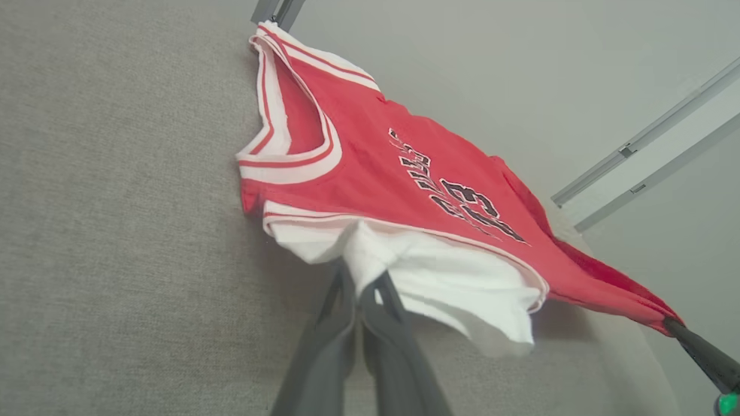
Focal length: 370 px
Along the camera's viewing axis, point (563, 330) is 15.4 inches out.
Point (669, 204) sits 36.7 inches from the camera.
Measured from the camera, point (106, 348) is 5.4 inches away.
